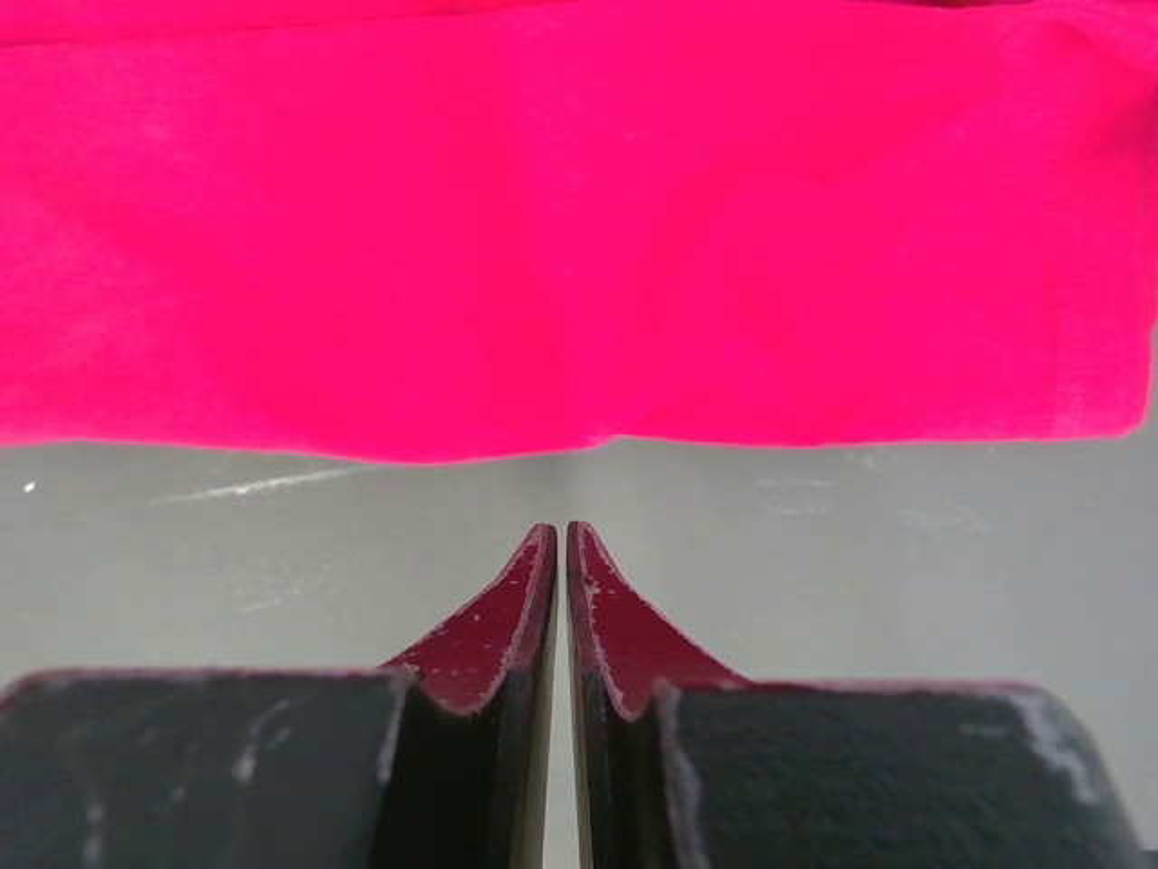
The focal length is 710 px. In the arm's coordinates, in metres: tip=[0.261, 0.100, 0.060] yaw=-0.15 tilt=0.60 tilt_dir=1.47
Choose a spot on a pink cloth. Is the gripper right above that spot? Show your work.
Pink cloth: pixel (344, 227)
Where the gripper would land: (570, 465)
Gap right in the image ≈ -0.055 m
Gap up in the image ≈ 0.062 m
Image right, in the arm's axes = (cos(yaw), sin(yaw)) = (cos(-0.15), sin(-0.15)) = (0.989, -0.149)
Image up, in the arm's axes = (-sin(yaw), cos(yaw)) = (0.149, 0.989)
Move = gap right × image right + gap up × image up = -0.055 × (0.989, -0.149) + 0.062 × (0.149, 0.989) = (-0.045, 0.070) m
New position = tip + move = (0.261, 0.100) + (-0.045, 0.070) = (0.216, 0.170) m
Length of the move = √((-0.045)² + 0.070²) = 0.083 m
Lined up (within 0.02 m)? 0.083 ≥ 0.02, so no
